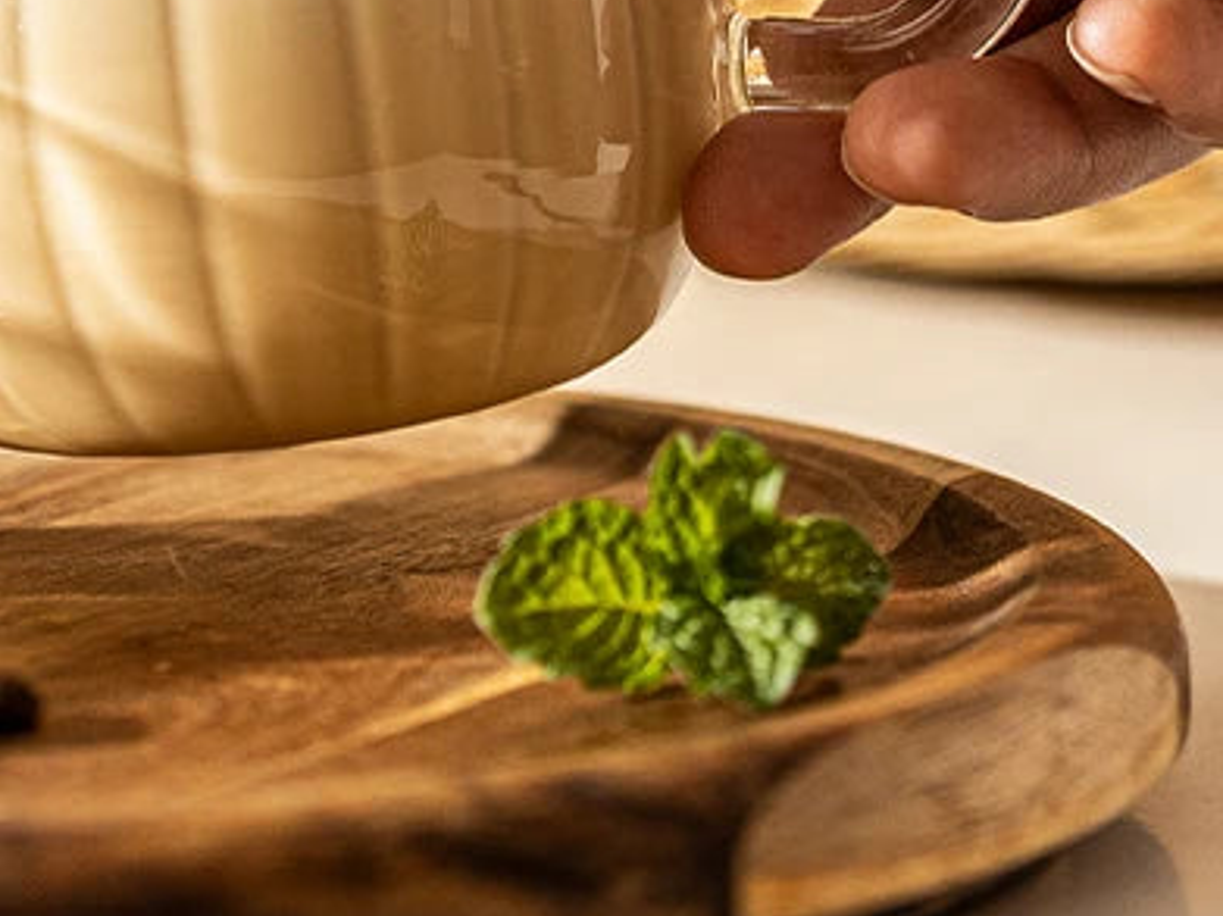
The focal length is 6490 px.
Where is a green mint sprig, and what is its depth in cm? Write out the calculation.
Position in the image: (686, 583)
Edges: (477, 595), (889, 570)
Size in pixels = √((889 − 477)² + (595 − 570)²) = 413 px
Real size ≈ 3.2 cm
Distance from the camera = focal length × real size / size in pixels = 6490 × 3.2 / 413 = 50.3 cm
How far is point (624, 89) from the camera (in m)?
0.54
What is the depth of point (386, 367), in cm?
53.4
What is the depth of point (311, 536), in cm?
56.2
